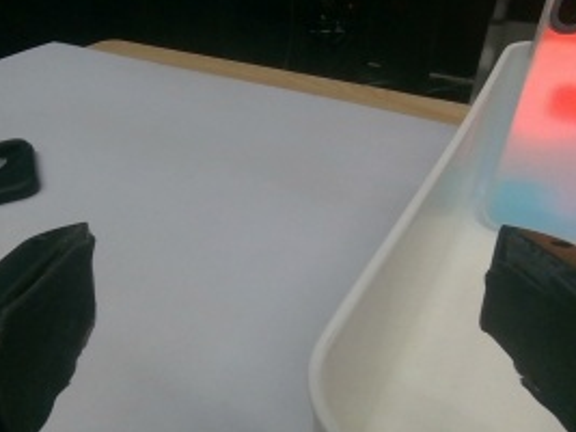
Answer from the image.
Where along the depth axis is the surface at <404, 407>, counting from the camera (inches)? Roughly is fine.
I'd say 8 in.
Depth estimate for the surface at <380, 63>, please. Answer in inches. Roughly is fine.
81 in or so.
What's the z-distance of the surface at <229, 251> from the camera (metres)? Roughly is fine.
About 0.27 m from the camera.
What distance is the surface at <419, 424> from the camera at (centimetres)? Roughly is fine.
Maybe 19 cm.
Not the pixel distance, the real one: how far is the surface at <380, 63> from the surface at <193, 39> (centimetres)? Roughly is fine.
I'd say 88 cm.
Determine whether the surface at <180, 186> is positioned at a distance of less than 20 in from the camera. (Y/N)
Y
